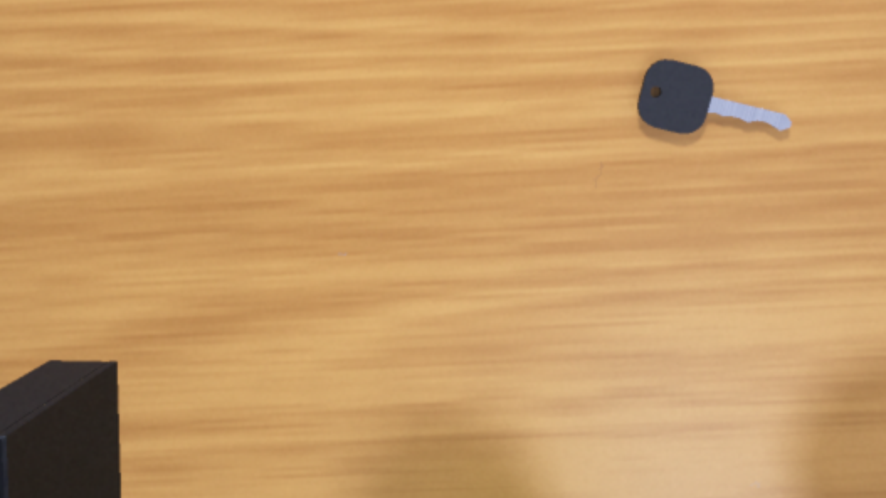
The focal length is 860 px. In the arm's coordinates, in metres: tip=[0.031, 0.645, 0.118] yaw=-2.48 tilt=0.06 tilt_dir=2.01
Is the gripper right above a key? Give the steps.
Key: pixel (691, 100)
Spot straight below the gripper: (520, 194)
Gap right in the image ≈ 0.060 m
Gap up in the image ≈ 0.037 m
Image right, in the arm's axes = (cos(yaw), sin(yaw)) = (cos(-2.48), sin(-2.48)) = (-0.789, -0.614)
Image up, in the arm's axes = (-sin(yaw), cos(yaw)) = (0.614, -0.789)
Move = gap right · image right + gap up · image up = 0.060 · (-0.789, -0.614) + 0.037 · (0.614, -0.789) = (-0.025, -0.066) m
Goal = tip + move = (0.031, 0.645) + (-0.025, -0.066) = (0.006, 0.579) m
Length of the move = √((-0.025)² + (-0.066)²) = 0.071 m
Lined up (within 0.02 m)? 0.071 ≥ 0.02, so no
